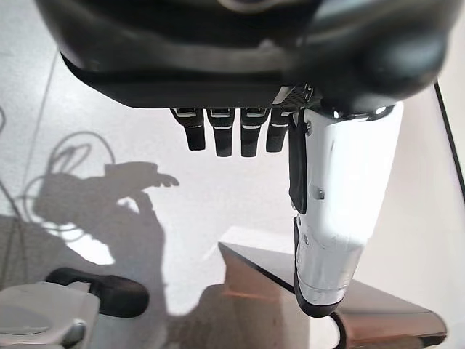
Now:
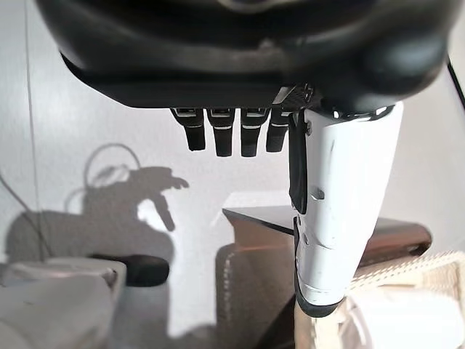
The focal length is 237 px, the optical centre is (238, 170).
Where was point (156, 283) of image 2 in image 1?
[130, 315]
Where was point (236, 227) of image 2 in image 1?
[228, 266]
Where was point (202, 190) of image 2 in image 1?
[202, 218]
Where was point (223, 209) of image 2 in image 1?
[219, 243]
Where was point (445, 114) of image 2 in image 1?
[444, 192]
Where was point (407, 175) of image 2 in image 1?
[404, 246]
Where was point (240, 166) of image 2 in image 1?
[246, 200]
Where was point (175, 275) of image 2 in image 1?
[153, 310]
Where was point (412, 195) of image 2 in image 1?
[407, 267]
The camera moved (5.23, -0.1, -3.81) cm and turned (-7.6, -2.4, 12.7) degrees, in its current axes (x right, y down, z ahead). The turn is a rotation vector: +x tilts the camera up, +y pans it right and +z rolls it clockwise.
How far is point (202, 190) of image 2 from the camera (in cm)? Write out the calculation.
Same point in image 1: (202, 218)
Lens distortion: small
With the camera's turn undone = (202, 218) rotated by (7.6, 2.4, -12.7) degrees = (220, 191)
Disparity in x = 220 - 202 = 18 px
Pixels from centre = 220 - 238 = -18 px
Depth = (focal length * move right - pixels from centre * move ahead) / disparity = (237 * 5.23 - (-18) * (-3.81)) / 18 = (1239.51 - 68.58) / 18 = 1170.93 / 18 = 65.1 cm
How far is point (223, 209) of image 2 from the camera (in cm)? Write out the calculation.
Same point in image 1: (219, 243)
Lens distortion: small
With the camera's turn undone = (219, 243) rotated by (7.6, 2.4, -12.7) degrees = (242, 211)
Disparity in x = 242 - 223 = 19 px
Pixels from centre = 242 - 238 = 4 px
Depth = (focal length * move right - pixels from centre * move ahead) / disparity = (237 * 5.23 - 4 * (-3.81)) / 19 = (1239.51 - (-15.24)) / 19 = 1254.75 / 19 = 66.0 cm
